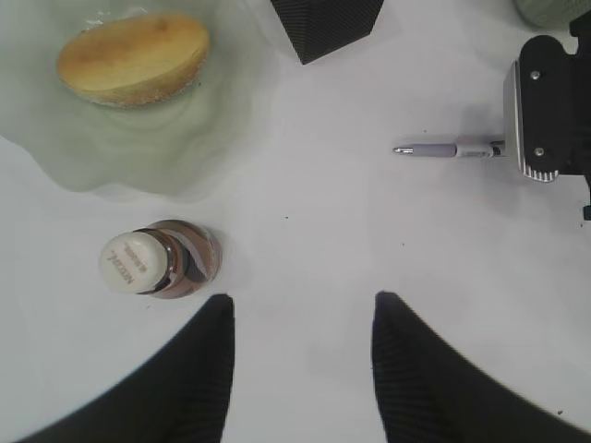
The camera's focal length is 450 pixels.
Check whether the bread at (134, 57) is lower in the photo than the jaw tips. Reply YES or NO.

NO

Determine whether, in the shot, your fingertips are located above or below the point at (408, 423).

above

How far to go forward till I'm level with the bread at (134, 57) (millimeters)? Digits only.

261

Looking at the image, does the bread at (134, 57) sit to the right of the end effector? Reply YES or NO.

NO

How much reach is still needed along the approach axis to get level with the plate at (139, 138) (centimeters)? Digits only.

29.4

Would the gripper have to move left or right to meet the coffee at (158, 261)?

left

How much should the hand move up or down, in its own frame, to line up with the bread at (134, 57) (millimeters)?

53 up

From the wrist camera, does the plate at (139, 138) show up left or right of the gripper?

left

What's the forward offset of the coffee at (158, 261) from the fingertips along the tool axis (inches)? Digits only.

4.6

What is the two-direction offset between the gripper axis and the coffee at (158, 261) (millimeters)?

77 to the left and 43 down

